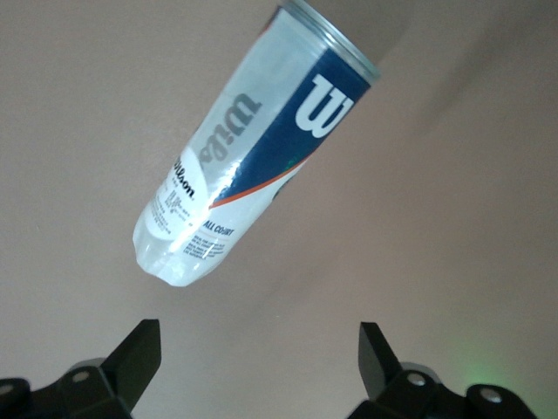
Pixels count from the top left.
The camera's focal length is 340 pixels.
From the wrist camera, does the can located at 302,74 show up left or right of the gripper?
right
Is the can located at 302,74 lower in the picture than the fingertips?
no
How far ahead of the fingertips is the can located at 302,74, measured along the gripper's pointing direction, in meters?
0.032m
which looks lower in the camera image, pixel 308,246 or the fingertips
the fingertips
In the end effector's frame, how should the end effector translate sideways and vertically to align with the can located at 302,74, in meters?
right 0.022m; up 0.136m
